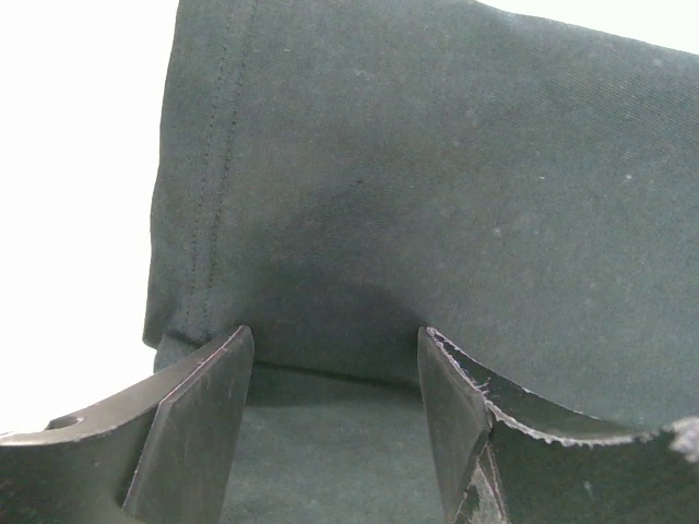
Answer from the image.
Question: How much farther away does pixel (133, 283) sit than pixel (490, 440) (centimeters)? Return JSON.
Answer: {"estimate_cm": 7.3}

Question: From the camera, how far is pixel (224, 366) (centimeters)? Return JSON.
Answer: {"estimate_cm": 11.8}

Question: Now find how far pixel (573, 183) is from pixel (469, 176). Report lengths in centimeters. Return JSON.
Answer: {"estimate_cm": 3.7}

